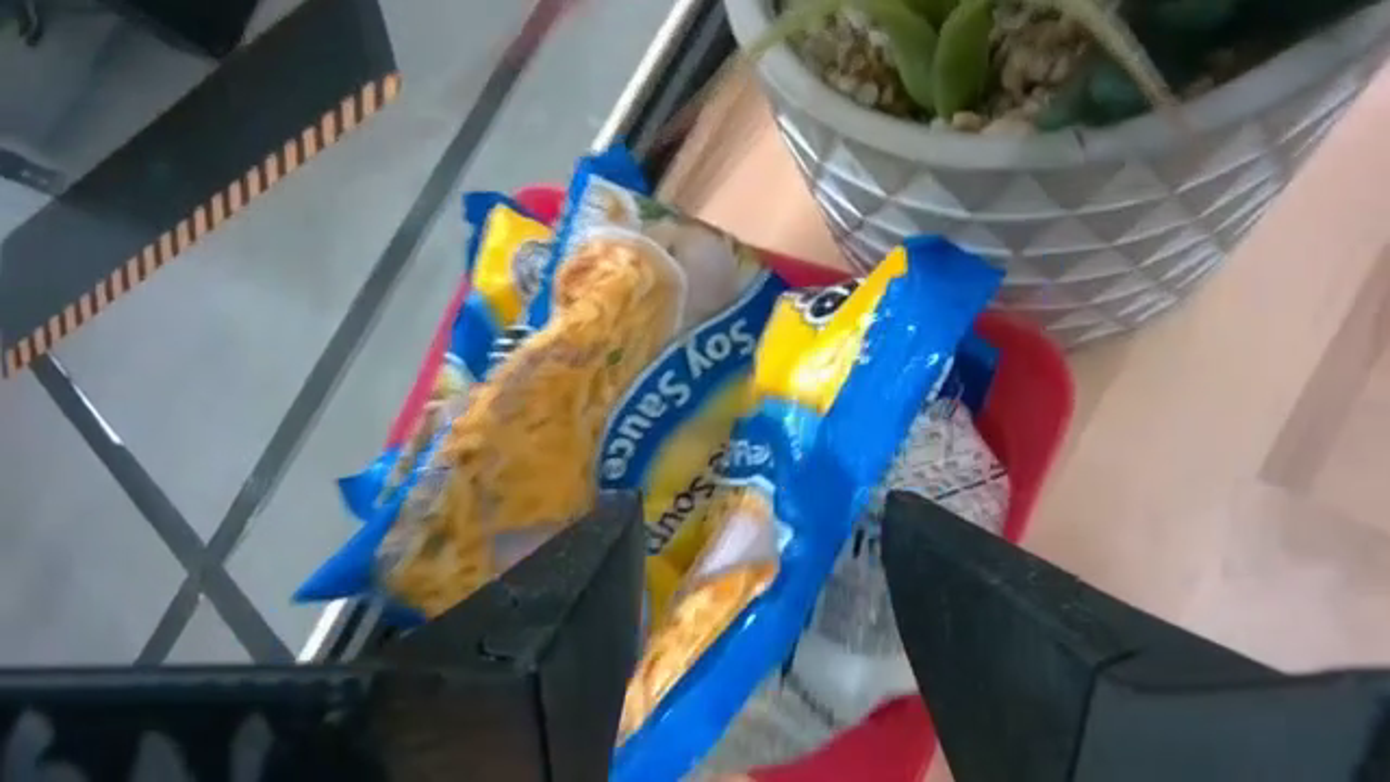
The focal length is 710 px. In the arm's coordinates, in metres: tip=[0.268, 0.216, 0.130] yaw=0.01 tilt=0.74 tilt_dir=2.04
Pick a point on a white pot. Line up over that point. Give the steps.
White pot: at (1108, 209)
Where the gripper would land: (804, 536)
Error right in the image ≈ 0.059 m
Error up in the image ≈ 0.056 m
Image right, in the arm's axes = (cos(yaw), sin(yaw)) = (cos(0.01), sin(0.01)) = (1.000, 0.010)
Image up, in the arm's axes = (-sin(yaw), cos(yaw)) = (-0.010, 1.000)
Move = error right * image right + error up * image up = 0.059 * (1.000, 0.010) + 0.056 * (-0.010, 1.000) = (0.058, 0.057) m
Goal = tip + move = (0.268, 0.216) + (0.058, 0.057) = (0.326, 0.273) m
Length of the move = sqrt(0.058^2 + 0.057^2) = 0.081 m
Lined up before moving (within 0.02 m)? 0.081 >= 0.02, so no
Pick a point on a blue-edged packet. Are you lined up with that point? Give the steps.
Blue-edged packet: at (861, 337)
Where the gripper would land: (804, 536)
Error right in the image ≈ 0.013 m
Error up in the image ≈ 0.037 m
Image right, in the arm's axes = (cos(yaw), sin(yaw)) = (cos(0.01), sin(0.01)) = (1.000, 0.010)
Image up, in the arm's axes = (-sin(yaw), cos(yaw)) = (-0.010, 1.000)
Move = error right * image right + error up * image up = 0.013 * (1.000, 0.010) + 0.037 * (-0.010, 1.000) = (0.013, 0.037) m
Goal = tip + move = (0.268, 0.216) + (0.013, 0.037) = (0.281, 0.253) m
Length of the move = sqrt(0.013^2 + 0.037^2) = 0.039 m
Lined up (within 0.02 m)? 0.039 >= 0.02, so no
